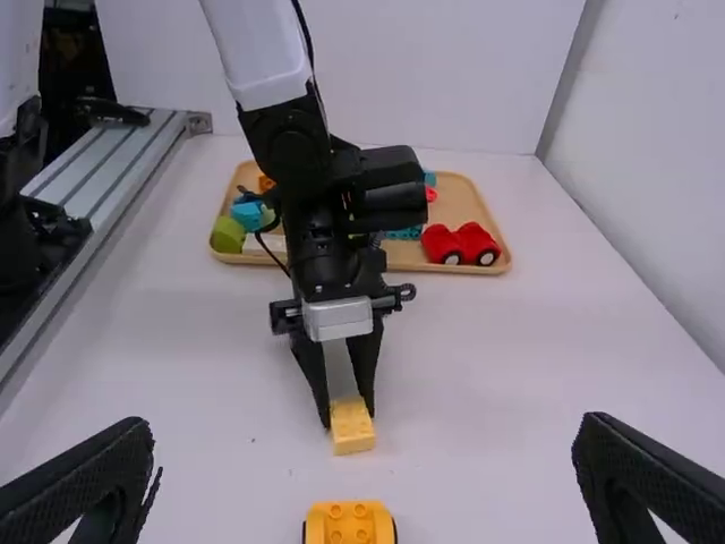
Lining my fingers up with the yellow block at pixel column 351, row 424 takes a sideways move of eleven millimetres to the left.
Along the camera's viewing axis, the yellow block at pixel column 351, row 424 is three hundred forty-seven millimetres out.
